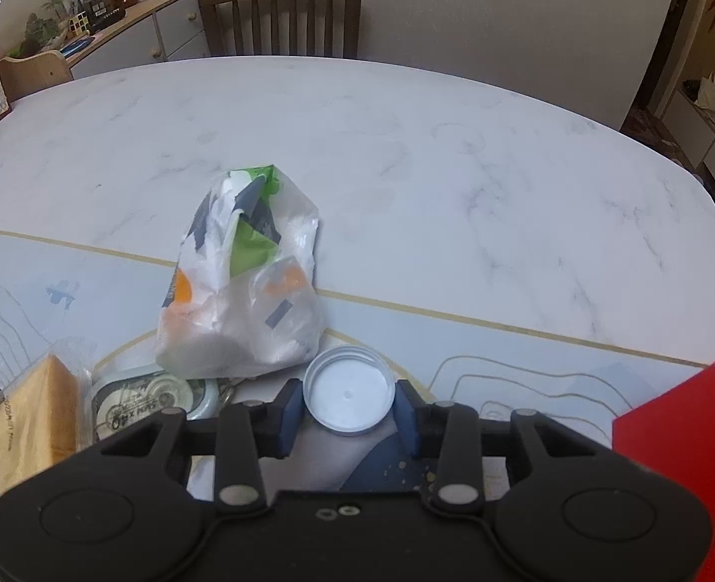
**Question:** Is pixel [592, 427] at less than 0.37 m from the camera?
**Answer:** Yes

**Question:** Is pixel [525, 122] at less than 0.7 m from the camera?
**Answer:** Yes

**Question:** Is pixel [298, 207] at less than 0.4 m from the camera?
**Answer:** Yes

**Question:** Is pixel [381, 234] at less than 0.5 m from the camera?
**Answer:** Yes

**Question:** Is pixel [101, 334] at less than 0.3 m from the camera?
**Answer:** Yes

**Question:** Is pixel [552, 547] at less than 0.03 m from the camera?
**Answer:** No

